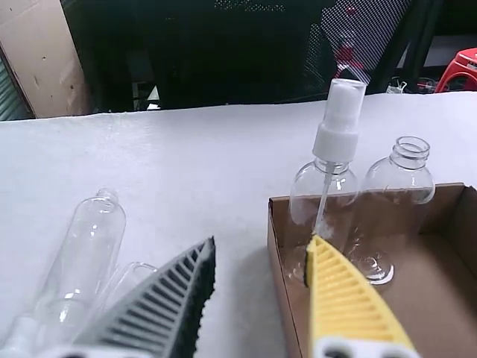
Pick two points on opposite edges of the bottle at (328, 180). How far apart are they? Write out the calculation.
Real span ≈ 3.8 cm
Edges: (298, 173), (357, 187)
Span in the image = √((357 − 298)² + (187 − 173)²) = 61 px
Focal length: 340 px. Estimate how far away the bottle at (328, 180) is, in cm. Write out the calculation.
Depth = focal length × real span ÷ span in the image = 340 × 3.8 ÷ 61 = 21.2 cm
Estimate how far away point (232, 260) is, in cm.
27.0
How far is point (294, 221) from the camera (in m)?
0.215
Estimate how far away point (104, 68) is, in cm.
153.1
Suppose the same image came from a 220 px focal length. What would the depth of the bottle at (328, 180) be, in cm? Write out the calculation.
Depth = focal length × real span ÷ span in the image = 220 × 3.8 ÷ 61 = 13.7 cm
